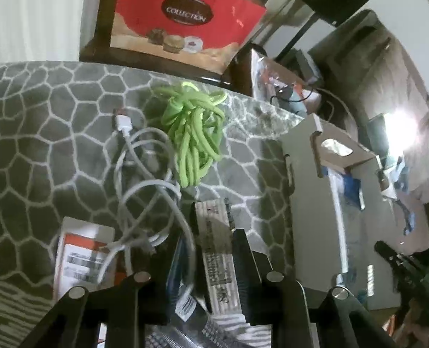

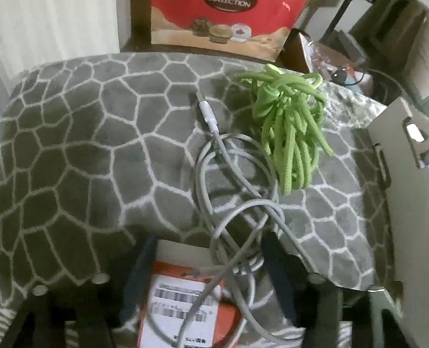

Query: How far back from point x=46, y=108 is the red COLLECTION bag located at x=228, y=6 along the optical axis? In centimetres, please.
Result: 23.0 cm
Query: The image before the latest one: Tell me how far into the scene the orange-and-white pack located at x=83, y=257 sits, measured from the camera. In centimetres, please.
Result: 13.0 cm
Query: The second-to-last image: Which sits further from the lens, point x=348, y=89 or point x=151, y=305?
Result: point x=348, y=89
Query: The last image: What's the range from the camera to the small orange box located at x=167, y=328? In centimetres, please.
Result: 10.0 cm
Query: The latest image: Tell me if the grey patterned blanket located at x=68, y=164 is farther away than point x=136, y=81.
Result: nope
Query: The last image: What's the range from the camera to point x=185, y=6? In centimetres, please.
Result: 36.8 cm
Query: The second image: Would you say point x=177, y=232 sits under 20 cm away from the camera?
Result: yep
